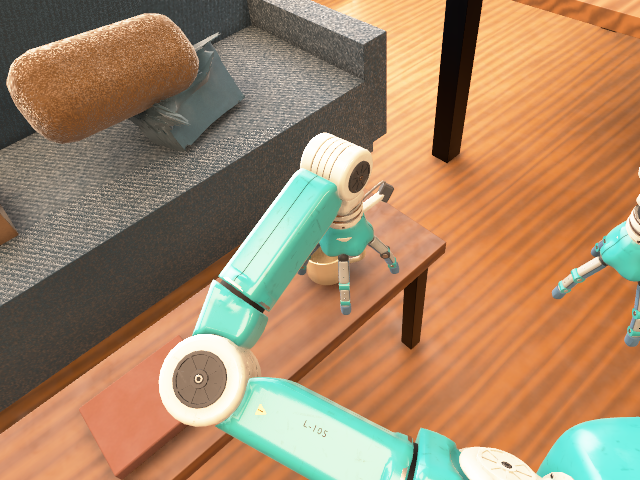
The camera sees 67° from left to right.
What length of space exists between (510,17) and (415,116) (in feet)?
3.299

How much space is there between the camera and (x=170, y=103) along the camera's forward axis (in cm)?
130.0

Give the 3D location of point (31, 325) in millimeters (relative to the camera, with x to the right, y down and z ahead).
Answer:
(-695, 206, 1153)

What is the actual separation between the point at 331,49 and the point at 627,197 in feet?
3.817

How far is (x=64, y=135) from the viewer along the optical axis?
1.117 meters

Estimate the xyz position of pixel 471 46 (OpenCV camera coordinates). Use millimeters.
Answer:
(496, -634, 1570)

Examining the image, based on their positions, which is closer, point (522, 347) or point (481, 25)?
point (522, 347)

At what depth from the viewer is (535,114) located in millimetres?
2047

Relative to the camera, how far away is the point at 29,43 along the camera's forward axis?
53.54 inches

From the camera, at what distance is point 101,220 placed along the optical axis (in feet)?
3.984

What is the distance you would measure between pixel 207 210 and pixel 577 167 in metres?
1.394

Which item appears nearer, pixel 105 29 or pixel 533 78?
pixel 105 29

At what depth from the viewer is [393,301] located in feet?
5.018

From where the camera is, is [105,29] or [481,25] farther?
[481,25]

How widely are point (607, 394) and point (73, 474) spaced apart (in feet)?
4.184

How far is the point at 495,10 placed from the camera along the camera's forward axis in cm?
265.5

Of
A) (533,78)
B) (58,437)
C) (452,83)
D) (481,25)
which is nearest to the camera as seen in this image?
(58,437)

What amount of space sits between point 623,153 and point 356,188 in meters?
1.710

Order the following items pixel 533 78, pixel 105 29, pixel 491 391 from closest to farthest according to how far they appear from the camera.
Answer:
pixel 105 29 → pixel 491 391 → pixel 533 78

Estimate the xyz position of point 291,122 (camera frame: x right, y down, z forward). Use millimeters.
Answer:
(-83, -342, 1394)

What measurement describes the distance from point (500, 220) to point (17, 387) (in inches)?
61.21

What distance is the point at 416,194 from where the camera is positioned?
1.820 metres

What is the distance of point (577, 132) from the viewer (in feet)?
6.387
